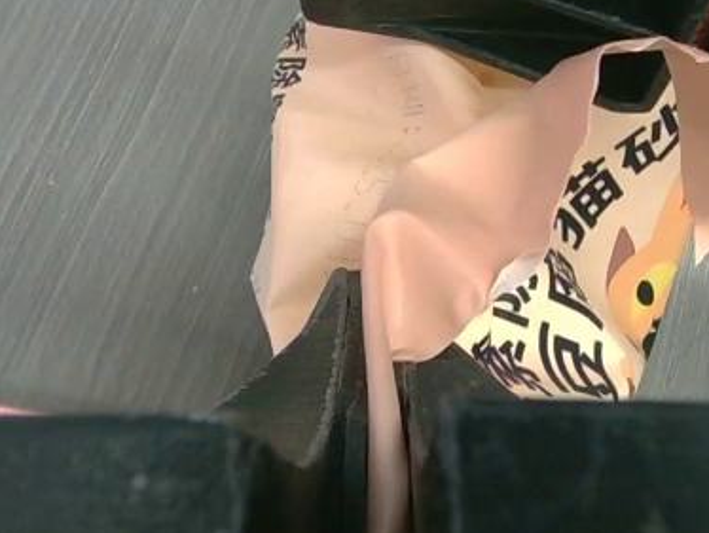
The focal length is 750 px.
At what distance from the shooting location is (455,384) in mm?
91

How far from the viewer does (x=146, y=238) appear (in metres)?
0.396

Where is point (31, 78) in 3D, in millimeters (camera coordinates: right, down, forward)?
(-180, -105, 416)

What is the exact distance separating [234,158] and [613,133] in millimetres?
230

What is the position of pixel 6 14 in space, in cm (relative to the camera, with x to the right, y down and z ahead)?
(-20.0, -14.5, 42.4)

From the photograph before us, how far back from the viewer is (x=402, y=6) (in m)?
0.156

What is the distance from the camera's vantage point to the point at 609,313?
0.817 feet

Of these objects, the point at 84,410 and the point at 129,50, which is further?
the point at 129,50

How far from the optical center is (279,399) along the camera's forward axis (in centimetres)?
8.6

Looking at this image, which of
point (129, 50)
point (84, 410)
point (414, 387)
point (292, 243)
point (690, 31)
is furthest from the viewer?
point (129, 50)

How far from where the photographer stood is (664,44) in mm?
132

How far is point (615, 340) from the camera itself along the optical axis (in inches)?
9.45

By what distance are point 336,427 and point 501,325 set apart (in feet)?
0.383

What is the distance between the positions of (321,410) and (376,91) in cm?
10.8

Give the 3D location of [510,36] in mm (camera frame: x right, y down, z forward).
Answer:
(34, -50, 158)

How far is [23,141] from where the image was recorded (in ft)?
1.340

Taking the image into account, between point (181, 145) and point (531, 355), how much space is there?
26.8cm

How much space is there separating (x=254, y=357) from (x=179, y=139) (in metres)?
0.125

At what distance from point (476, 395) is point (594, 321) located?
154 mm

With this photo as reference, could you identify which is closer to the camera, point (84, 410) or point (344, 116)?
point (344, 116)

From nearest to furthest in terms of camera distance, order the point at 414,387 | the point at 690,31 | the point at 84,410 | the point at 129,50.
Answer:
the point at 414,387 < the point at 690,31 < the point at 84,410 < the point at 129,50

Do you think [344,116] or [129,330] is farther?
[129,330]

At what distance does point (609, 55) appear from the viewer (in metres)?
0.151
